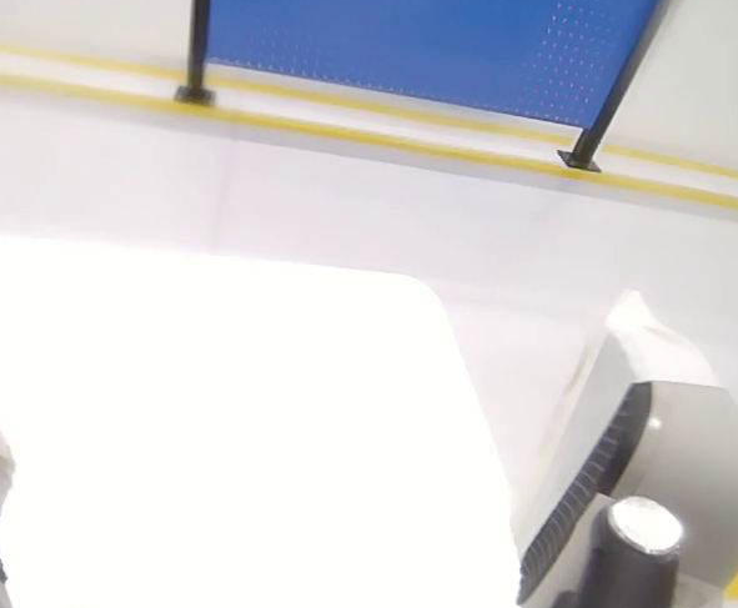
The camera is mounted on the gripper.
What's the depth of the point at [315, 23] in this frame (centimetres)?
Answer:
199
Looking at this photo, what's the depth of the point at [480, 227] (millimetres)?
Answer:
1893
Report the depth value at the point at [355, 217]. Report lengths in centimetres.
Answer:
176
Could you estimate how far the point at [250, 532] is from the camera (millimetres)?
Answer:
289
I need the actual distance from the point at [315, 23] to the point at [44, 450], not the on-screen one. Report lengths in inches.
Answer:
78
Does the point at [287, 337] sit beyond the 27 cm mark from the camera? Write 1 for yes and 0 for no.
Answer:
1
